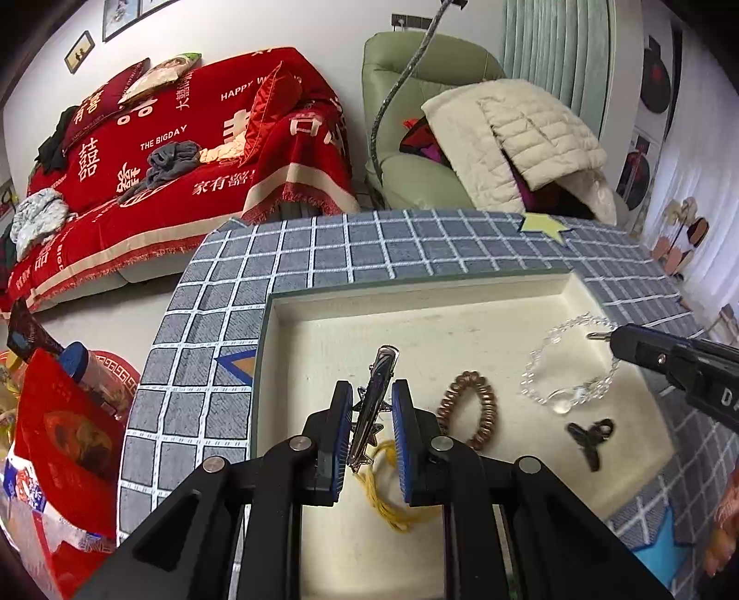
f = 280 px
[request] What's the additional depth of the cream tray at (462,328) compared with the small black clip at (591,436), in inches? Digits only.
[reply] 3.5
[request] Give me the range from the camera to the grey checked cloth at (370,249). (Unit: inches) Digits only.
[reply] 12.0
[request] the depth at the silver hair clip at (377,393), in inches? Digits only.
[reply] 4.8
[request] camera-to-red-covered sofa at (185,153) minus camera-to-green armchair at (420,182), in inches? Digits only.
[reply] 11.4
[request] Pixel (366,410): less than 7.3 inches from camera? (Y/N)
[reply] Y.
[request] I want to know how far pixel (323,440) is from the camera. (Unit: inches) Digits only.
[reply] 3.2
